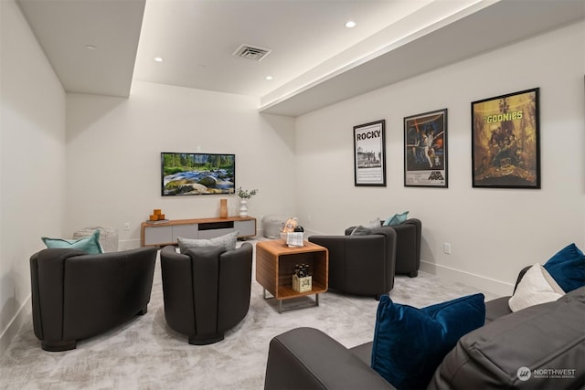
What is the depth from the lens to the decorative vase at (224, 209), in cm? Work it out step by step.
Edges: (223, 198), (223, 218)
Actual size across the view ~ 40.0 cm
Size in pixels = 218 - 198 = 20 px
Focal length ~ 320 px
Depth = focal length * actual size / size in pixels = 320 * 40.0 / 20 = 640.0 cm
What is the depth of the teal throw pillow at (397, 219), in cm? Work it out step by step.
Edges: (382, 223), (408, 216)
Actual size across the view ~ 34.1 cm
Size in pixels = sqrt((408 - 382)**2 + (223 - 216)**2) = 27 px
Depth = focal length * actual size / size in pixels = 320 * 34.1 / 27 = 404.1 cm
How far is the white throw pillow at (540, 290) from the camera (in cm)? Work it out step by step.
Edges: (511, 311), (552, 277)
Actual size across the view ~ 30.0 cm
Size in pixels = sqrt((552 - 511)**2 + (311 - 277)**2) = 53 px
Depth = focal length * actual size / size in pixels = 320 * 30.0 / 53 = 181.1 cm
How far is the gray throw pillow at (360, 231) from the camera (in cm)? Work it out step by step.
Edges: (350, 232), (371, 231)
Actual size across the view ~ 22.3 cm
Size in pixels = sqrt((371 - 350)**2 + (232 - 231)**2) = 21 px
Depth = focal length * actual size / size in pixels = 320 * 22.3 / 21 = 339.8 cm
